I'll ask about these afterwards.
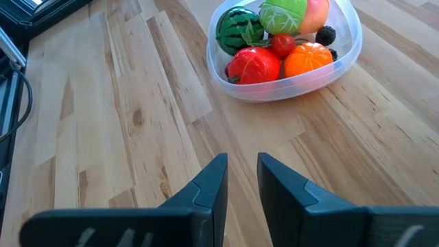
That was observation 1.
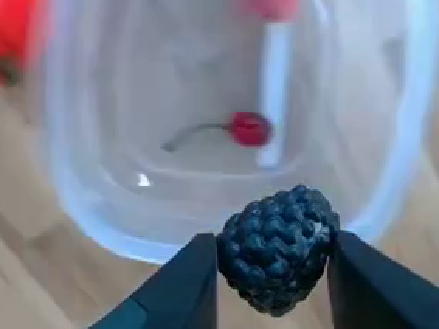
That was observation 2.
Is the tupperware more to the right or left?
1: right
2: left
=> 2: left
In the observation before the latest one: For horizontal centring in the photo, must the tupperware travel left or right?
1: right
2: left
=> 2: left
